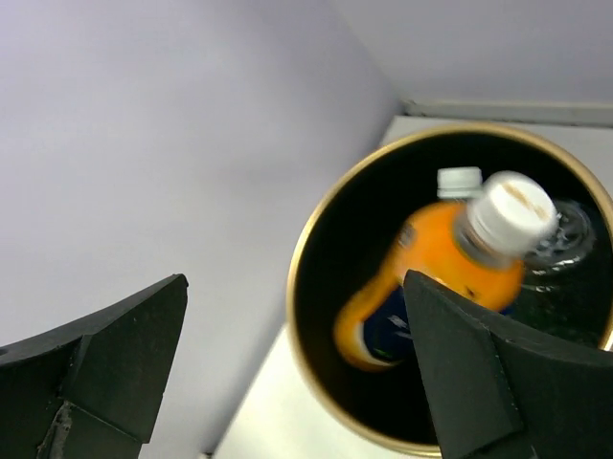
Q: Which one is less deep in the scene, the point at (x=243, y=152) or the point at (x=33, y=46)?
A: point at (x=33, y=46)
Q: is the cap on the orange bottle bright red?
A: no, the cap on the orange bottle is white.
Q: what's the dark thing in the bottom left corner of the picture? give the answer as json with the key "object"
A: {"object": "gripper finger"}
Q: The orange bottle located at (x=433, y=243) — depth? Measure in millimeters. Leave out the unit.
A: 214
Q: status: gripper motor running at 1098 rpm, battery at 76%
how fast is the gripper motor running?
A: the gripper motor is running at 1098 rpm.
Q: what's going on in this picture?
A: a dark gripper is reaching toward a round black container with a light rim that has an orange bottle with a white cap and some other items inside, sitting on a white surface next to a pale wall.
Q: How far away from the viewer does the point at (x=487, y=238) sit? Measure in millimeters. Leave out the unit.
A: 189
